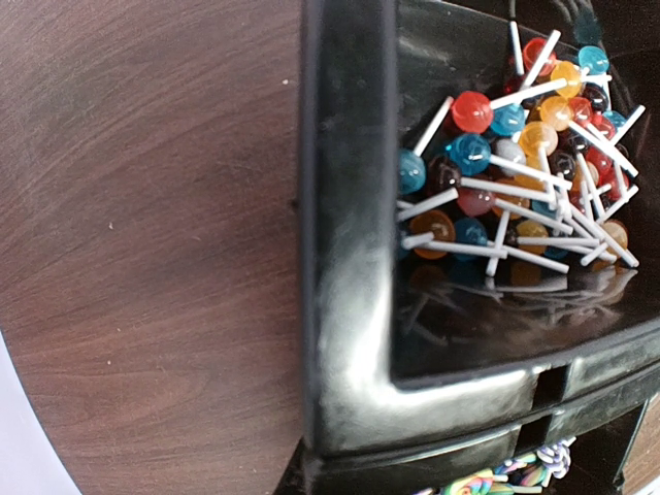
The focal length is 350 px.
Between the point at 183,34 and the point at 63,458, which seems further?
the point at 63,458

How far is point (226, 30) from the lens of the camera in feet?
0.550

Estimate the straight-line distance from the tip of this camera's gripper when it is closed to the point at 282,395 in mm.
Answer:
101

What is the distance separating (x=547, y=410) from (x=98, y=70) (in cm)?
27.2

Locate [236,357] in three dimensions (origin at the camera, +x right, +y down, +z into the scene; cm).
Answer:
(-5.7, 5.5, 18.3)

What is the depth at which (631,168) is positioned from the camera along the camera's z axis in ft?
0.353

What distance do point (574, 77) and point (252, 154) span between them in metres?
0.159

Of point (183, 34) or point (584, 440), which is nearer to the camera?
point (584, 440)

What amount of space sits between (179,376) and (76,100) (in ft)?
0.633

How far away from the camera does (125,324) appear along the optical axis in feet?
0.594

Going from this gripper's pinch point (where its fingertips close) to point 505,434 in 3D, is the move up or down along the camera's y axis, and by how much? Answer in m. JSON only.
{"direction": "up", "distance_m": 0.024}

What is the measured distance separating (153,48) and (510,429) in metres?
0.245

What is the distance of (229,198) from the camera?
0.176 metres

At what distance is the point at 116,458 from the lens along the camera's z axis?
0.621 ft

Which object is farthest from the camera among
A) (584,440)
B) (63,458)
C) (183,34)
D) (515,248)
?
(63,458)

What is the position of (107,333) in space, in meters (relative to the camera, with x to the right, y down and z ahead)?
(-0.145, 0.047, 0.181)

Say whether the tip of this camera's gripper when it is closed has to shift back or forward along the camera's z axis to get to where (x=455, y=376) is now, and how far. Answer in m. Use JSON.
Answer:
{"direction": "back", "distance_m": 0.048}

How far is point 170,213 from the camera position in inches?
6.93

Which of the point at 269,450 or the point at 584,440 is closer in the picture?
the point at 584,440

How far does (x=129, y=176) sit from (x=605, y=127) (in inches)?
9.57

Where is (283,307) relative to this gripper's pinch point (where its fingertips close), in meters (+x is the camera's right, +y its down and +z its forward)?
(-0.031, -0.027, 0.088)

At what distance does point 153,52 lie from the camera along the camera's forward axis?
16.8 cm

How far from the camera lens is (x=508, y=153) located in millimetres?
108

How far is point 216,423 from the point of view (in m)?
0.186

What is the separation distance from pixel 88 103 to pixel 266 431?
0.776ft

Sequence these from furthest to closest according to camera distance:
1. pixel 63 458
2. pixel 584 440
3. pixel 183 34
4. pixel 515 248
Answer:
pixel 63 458 → pixel 183 34 → pixel 584 440 → pixel 515 248

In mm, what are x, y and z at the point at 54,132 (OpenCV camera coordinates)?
(-193, -85, 170)
